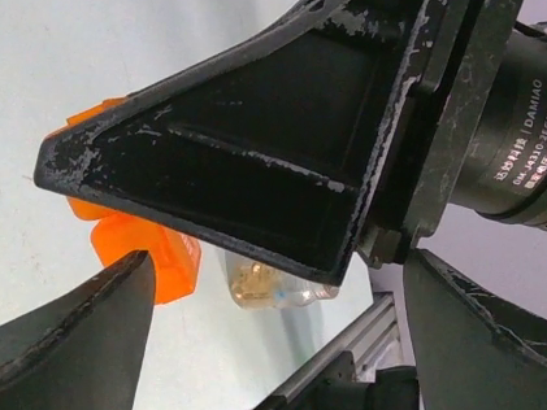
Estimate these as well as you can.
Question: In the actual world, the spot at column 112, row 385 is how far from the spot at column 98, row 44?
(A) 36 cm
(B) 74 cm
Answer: A

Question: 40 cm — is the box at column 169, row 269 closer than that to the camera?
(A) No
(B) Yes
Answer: B

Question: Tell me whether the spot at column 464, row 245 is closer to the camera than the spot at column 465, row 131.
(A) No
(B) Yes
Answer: A

